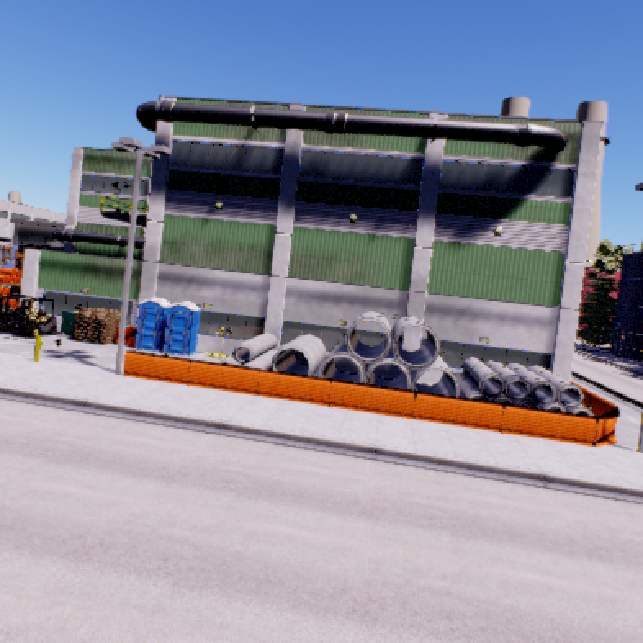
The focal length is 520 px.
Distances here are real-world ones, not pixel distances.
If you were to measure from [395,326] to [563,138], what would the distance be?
13.2 m

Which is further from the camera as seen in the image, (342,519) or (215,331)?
(215,331)

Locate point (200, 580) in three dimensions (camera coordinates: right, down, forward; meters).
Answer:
(-2.09, 4.39, 9.18)

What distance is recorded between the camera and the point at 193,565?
9.59 m

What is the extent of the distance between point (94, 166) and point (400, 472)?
44.7m

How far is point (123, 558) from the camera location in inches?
373

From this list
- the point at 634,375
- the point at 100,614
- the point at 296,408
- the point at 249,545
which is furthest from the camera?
the point at 634,375

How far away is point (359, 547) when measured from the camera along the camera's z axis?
36.1ft

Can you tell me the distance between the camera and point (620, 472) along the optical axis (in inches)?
689

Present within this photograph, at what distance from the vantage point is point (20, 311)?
3109cm

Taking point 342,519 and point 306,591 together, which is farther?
point 342,519

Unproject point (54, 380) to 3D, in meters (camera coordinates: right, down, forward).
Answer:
(-10.43, 2.24, 20.17)

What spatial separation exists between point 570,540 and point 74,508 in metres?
11.1

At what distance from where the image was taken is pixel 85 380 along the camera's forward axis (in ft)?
68.1

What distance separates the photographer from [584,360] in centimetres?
5497

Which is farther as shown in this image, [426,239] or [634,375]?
[634,375]

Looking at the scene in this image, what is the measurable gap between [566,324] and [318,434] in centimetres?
1775

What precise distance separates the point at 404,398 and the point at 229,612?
13.4 m

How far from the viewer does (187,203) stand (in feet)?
102

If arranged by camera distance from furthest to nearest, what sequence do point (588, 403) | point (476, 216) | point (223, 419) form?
point (476, 216)
point (588, 403)
point (223, 419)

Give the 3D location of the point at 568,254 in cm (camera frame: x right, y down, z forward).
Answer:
(1318, -369, 2844)

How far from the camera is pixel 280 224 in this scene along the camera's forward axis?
3017 cm

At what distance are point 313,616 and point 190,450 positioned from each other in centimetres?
759
